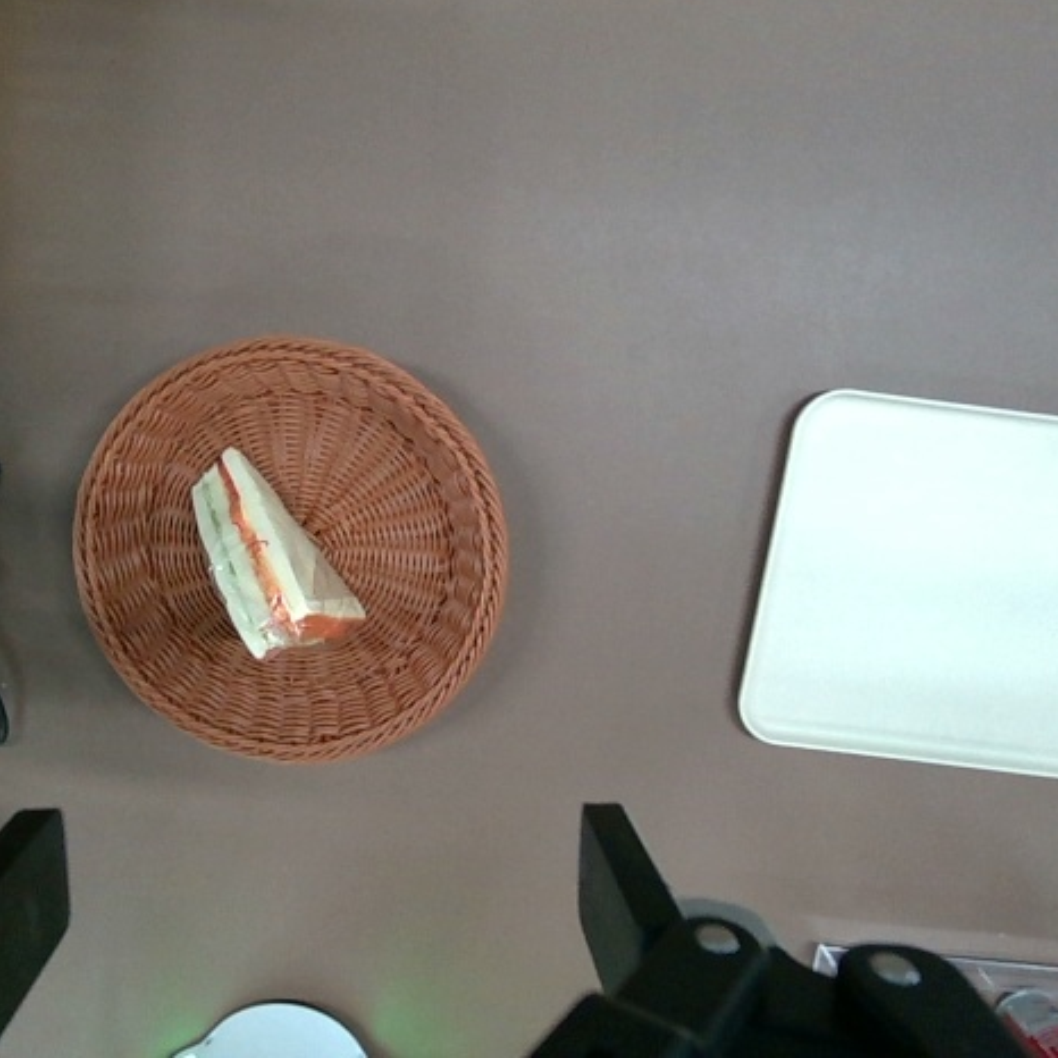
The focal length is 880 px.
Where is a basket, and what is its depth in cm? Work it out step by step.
Position in the image: (432, 455)
Edge pixels: (73, 549), (507, 549)
Size in pixels = 507 - 73 = 434 px
True size ≈ 29.2 cm
Distance from the camera = focal length × true size / size in pixels = 880 × 29.2 / 434 = 59.2 cm
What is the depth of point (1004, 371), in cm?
61.1
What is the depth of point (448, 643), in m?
0.618
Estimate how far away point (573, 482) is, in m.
0.633
